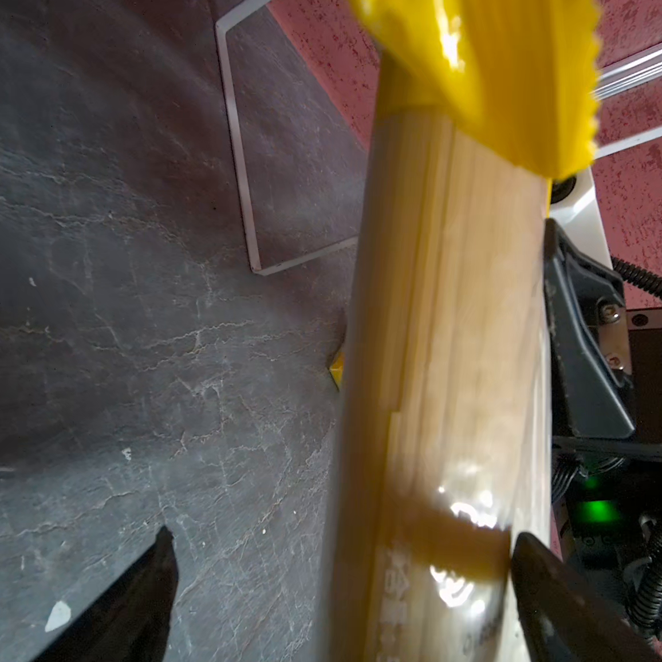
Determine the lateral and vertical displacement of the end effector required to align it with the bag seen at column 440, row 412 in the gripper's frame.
Right by 1.9 cm, then up by 4.0 cm.

